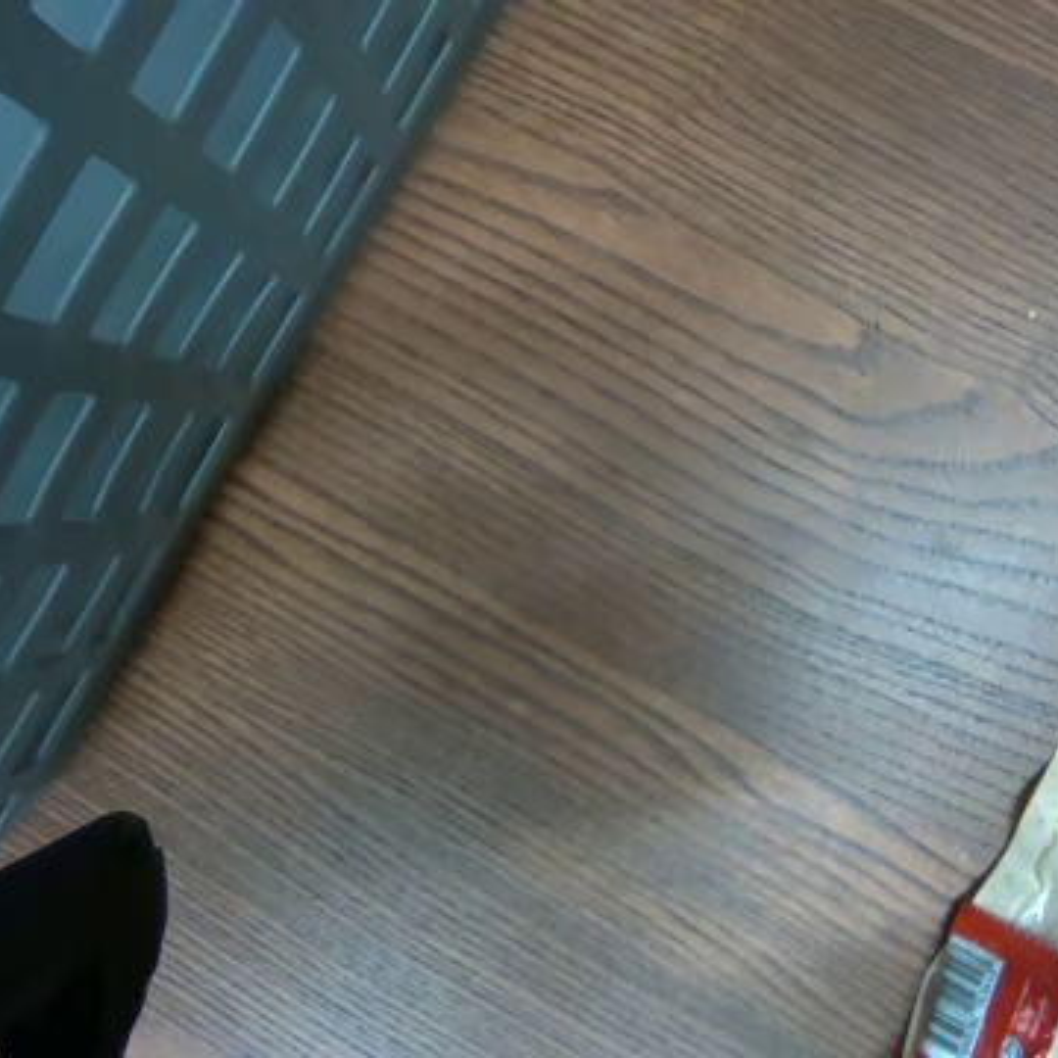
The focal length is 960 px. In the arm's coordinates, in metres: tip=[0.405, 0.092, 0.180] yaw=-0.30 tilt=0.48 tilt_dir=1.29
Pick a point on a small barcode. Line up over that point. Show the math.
Small barcode: pixel (974, 968)
Spot straight below the gripper: (654, 663)
Offset right in the image ≈ 0.090 m
Offset up in the image ≈ -0.082 m
Image right, in the arm's axes = (cos(yaw), sin(yaw)) = (cos(-0.30), sin(-0.30)) = (0.955, -0.296)
Image up, in the arm's axes = (-sin(yaw), cos(yaw)) = (0.296, 0.955)
Move = offset right × image right + offset up × image up = 0.090 × (0.955, -0.296) + (-0.082) × (0.296, 0.955) = (0.062, -0.105) m
Target = tip + move = (0.405, 0.092) + (0.062, -0.105) = (0.467, -0.013) m
Distance to move = √(0.062² + (-0.105)²) = 0.122 m
Lined up before moving (within 0.02 m)? 0.122 ≥ 0.02, so no
